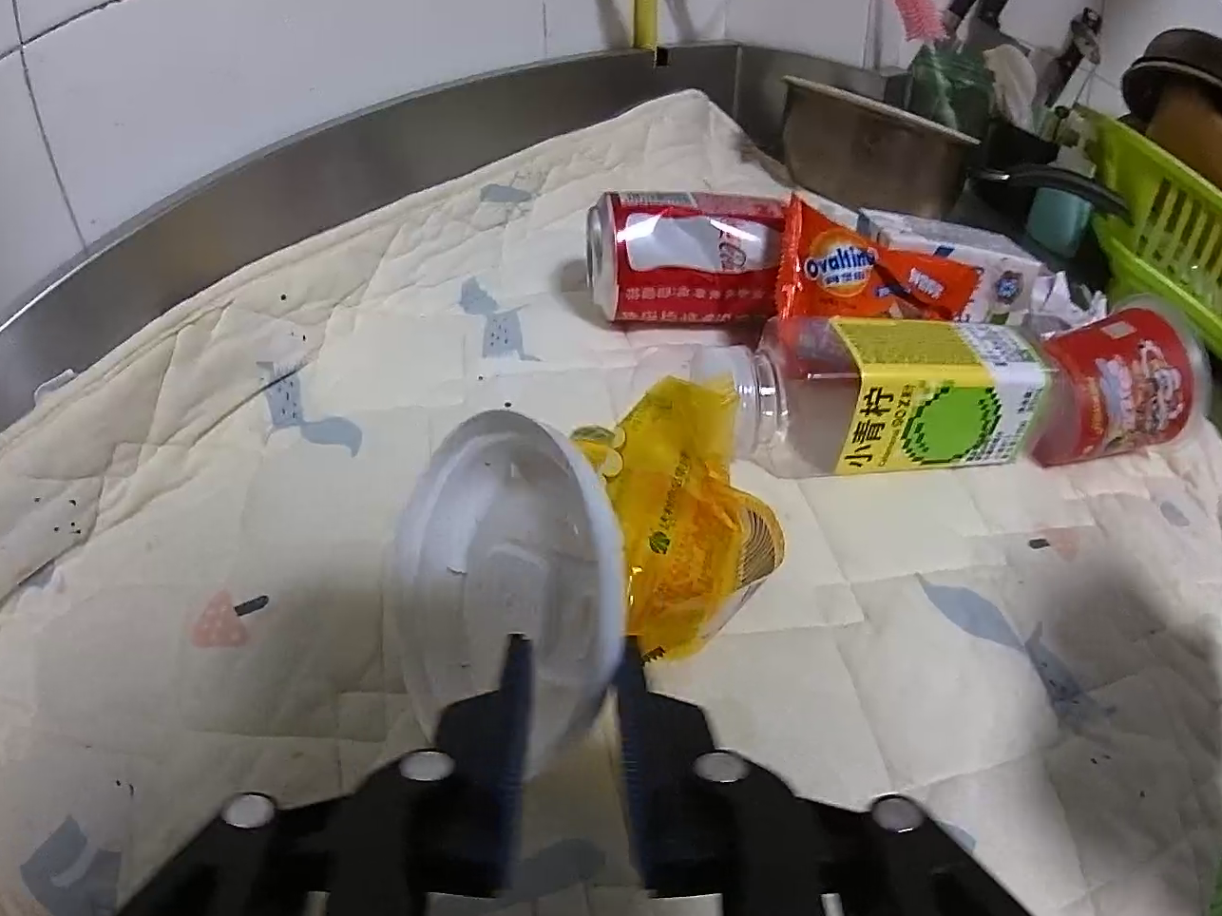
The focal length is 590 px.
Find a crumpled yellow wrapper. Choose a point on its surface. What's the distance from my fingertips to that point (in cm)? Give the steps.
Where the fingertips would meet: pixel (572, 659), depth ~ 13.1 cm
Crumpled yellow wrapper: pixel (693, 517), depth ~ 15.7 cm
Forward = object depth - fingertip depth = 15.7 - 13.1 = 2.6 cm
Right of the fingertips ~ 3.3 cm
Down from the fingertips ~ -3.2 cm
Straight-line distance = sqrt(forward**2 + right**2 + down**2) = sqrt(2.6**2 + 3.3**2 + (-3.2)**2) = 5.3 cm
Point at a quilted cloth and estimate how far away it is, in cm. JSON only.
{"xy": [189, 482], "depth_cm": 22.0}
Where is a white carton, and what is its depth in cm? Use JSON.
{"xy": [971, 252], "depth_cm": 22.7}
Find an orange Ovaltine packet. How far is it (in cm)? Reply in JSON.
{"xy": [862, 273], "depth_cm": 21.5}
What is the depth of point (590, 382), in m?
0.26
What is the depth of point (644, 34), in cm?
37.3
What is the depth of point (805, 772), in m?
0.15
